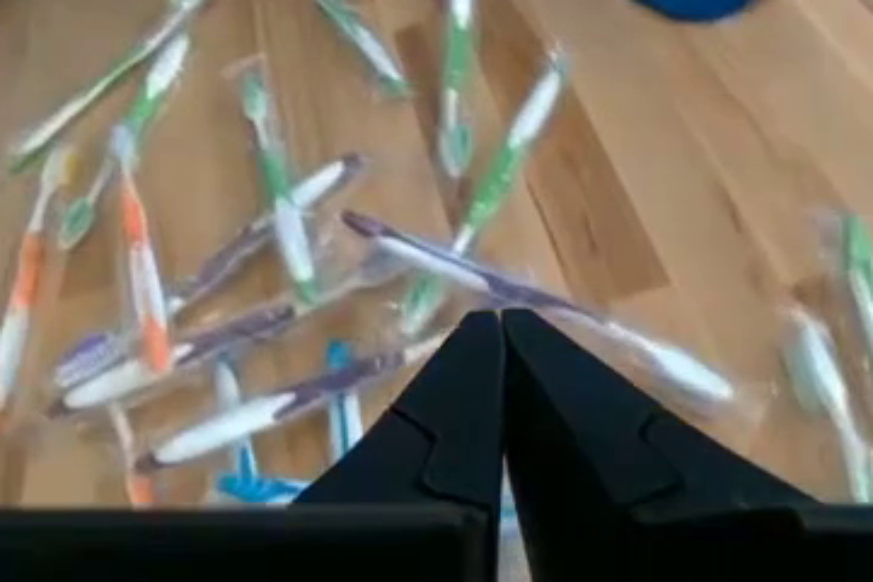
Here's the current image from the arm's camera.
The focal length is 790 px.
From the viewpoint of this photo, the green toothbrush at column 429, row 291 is 14 inches away.
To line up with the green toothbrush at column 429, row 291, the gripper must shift left.
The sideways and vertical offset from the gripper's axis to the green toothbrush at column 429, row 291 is 1 inch left and 4 inches down.
